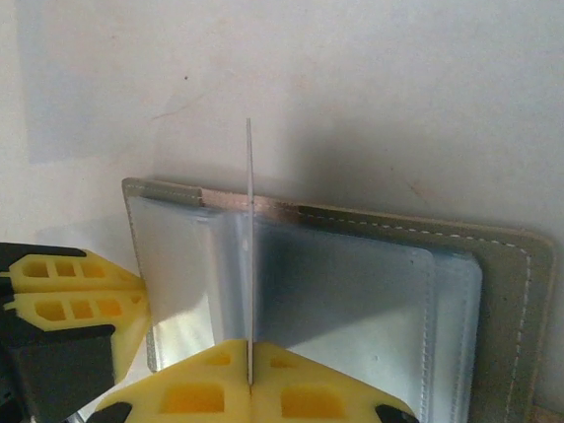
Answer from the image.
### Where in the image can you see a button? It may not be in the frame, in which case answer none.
none

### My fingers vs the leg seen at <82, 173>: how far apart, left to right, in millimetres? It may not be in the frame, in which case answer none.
none

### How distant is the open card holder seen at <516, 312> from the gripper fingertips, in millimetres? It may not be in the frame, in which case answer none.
60 mm

